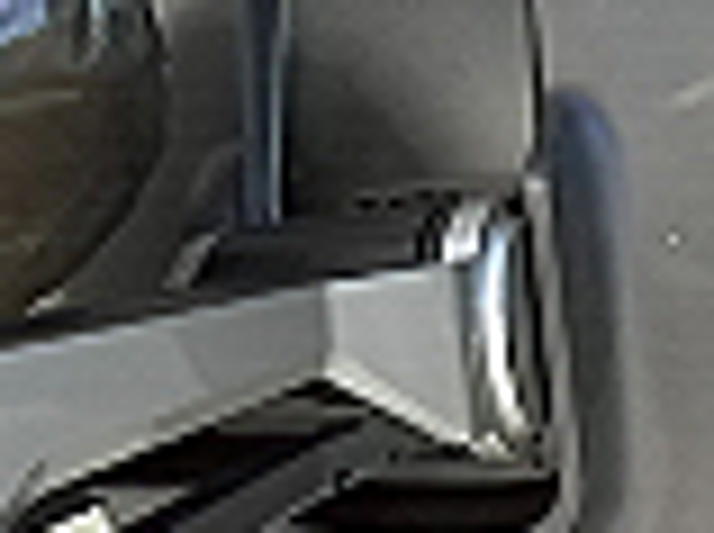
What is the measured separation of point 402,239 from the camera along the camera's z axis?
33.7cm

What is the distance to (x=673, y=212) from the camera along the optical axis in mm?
364

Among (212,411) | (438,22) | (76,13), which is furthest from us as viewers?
(438,22)

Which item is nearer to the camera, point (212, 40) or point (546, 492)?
point (546, 492)

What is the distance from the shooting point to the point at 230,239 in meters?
0.402

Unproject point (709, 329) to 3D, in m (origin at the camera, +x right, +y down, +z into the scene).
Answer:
(0.159, 0.029, 0.353)

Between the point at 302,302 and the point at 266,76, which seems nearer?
the point at 302,302

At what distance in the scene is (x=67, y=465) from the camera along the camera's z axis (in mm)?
196

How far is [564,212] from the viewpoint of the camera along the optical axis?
0.383m

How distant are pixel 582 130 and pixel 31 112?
23.8cm

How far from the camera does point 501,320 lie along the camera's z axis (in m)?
0.338

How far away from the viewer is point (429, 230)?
0.335 metres

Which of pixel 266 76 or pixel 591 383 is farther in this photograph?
pixel 266 76

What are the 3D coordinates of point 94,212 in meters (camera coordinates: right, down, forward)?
(-0.110, -0.024, 0.370)

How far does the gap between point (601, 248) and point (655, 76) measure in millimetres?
87

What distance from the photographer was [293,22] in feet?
1.729

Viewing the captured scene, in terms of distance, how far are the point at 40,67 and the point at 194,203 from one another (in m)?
0.212

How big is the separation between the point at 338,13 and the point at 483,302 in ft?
0.843

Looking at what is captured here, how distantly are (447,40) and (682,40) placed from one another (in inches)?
5.78

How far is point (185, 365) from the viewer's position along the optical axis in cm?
22.0

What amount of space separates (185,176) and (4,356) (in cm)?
35.3

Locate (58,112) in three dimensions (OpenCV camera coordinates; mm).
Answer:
(-112, -59, 328)

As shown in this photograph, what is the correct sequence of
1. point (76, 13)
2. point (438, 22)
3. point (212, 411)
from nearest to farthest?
point (212, 411)
point (76, 13)
point (438, 22)
